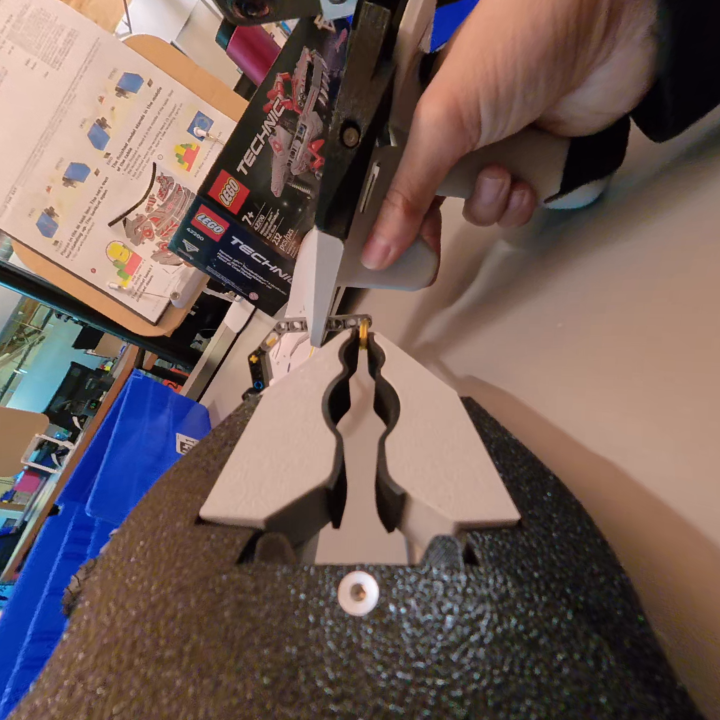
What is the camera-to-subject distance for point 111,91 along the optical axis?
42.6 centimetres

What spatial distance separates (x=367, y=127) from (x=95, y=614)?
148mm

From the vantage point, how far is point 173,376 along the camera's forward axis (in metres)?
1.819

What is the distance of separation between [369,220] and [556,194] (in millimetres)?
84

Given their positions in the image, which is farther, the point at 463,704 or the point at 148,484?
the point at 148,484

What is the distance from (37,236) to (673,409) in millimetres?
638

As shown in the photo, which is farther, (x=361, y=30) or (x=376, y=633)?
(x=361, y=30)

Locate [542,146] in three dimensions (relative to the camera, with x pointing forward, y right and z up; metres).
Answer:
(0.141, 0.077, 0.090)

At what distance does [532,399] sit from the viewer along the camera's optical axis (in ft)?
0.445

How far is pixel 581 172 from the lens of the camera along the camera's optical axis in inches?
5.59

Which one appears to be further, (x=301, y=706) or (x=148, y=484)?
(x=148, y=484)

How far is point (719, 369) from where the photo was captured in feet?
0.322

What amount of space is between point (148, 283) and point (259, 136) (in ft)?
0.797

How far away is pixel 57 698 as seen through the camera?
0.137ft

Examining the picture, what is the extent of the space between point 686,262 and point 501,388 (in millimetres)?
77

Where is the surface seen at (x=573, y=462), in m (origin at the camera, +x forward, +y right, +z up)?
(0.115, 0.076, -0.036)

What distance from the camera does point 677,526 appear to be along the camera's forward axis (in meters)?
0.090

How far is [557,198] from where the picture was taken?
0.150m

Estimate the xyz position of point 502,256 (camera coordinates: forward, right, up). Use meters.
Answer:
(0.184, 0.080, 0.057)

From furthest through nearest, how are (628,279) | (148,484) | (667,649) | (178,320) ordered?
(178,320) > (148,484) > (628,279) > (667,649)

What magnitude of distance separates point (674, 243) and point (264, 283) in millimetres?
365

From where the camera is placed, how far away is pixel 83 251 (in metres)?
0.436

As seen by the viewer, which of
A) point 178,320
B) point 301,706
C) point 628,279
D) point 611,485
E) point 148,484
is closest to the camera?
point 301,706
